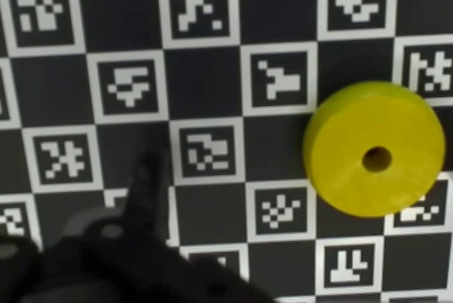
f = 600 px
**Question:** In which direction, left or right, would the round yellow block at (359, 121) need to slide to be horizontally centred in this wrist-camera image?
**Answer:** left

**Question:** Is the round yellow block at (359, 121) narrow enough to fit between the fingers when they open to 7.4 cm? Yes or no?
**Answer:** Yes

